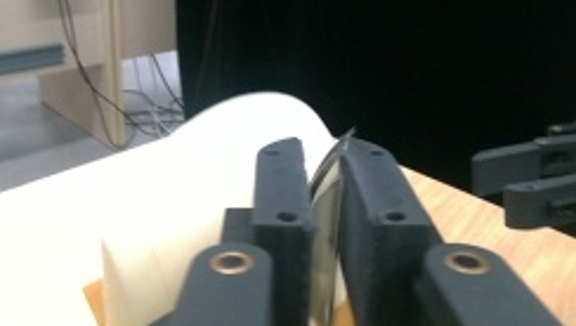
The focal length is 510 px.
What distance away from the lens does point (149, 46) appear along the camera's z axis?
1.711m

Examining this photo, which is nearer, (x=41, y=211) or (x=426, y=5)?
(x=41, y=211)

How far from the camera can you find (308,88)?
1.609 m

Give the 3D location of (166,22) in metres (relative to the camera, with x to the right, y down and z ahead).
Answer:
(-0.415, -0.479, 1.721)

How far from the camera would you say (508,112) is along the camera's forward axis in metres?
1.196

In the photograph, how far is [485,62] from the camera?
119.9 cm

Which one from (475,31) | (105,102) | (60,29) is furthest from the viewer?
(105,102)

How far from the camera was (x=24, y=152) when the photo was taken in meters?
1.689

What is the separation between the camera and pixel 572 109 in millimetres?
1102

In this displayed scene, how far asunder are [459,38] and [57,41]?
1.122 metres

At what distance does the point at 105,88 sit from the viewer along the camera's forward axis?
1.667 meters

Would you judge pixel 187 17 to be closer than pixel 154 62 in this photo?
Yes

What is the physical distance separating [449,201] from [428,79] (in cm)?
81.8

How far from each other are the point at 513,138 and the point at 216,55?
87.0cm

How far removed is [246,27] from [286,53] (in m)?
0.152

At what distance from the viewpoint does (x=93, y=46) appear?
1.570 m

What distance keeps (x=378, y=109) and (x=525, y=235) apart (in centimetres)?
95.5

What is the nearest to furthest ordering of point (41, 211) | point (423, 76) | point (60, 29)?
point (41, 211)
point (423, 76)
point (60, 29)

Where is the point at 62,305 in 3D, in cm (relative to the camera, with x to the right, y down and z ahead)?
(-16.6, 10.5, 37.0)

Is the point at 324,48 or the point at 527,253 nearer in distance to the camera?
the point at 527,253

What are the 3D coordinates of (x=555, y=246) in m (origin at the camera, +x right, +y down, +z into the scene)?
(0.256, 0.080, 0.500)

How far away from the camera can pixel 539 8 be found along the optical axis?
1.085 m

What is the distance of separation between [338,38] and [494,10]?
452 millimetres
